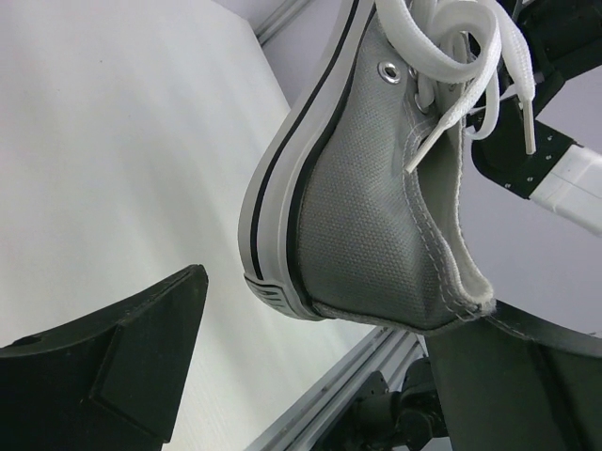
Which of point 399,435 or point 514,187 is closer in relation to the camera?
point 514,187

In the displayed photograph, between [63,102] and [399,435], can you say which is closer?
[63,102]

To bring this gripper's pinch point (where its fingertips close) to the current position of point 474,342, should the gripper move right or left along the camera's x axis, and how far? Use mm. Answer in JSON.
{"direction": "right", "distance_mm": 42}

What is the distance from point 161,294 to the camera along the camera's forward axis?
109mm

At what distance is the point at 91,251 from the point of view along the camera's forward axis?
0.316 m

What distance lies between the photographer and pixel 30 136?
318 millimetres

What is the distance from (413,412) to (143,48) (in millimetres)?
570

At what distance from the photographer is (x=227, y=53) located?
67.3 centimetres

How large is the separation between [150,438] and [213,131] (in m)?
0.483

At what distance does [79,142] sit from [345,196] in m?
0.351

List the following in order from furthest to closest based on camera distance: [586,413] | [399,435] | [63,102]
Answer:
[399,435] > [63,102] > [586,413]

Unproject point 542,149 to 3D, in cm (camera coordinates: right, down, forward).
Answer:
(19.0, -6.1, 29.3)

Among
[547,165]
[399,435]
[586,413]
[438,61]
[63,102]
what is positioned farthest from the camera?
[399,435]

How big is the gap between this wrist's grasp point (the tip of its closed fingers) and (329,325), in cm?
42.2

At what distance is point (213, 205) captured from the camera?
1.518 feet

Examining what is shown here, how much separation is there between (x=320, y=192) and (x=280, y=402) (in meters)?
0.374

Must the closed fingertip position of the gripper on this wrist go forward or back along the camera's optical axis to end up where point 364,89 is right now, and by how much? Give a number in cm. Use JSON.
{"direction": "back", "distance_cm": 4.5}

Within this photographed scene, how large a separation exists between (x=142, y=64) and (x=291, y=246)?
47.8 cm

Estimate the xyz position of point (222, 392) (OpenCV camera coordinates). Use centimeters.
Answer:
(-8.2, 16.3, 35.7)

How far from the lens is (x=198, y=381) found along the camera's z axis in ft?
1.118

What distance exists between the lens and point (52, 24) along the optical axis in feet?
1.274

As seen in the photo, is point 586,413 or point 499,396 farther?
point 499,396

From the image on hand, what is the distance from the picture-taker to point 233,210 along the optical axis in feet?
1.606

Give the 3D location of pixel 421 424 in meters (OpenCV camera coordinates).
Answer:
(0.130, 0.222, 0.407)

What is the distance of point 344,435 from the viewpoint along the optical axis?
0.454m

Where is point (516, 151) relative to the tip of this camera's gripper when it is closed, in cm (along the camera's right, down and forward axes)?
(17.1, -8.0, 14.7)

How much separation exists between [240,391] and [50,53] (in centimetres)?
39.6
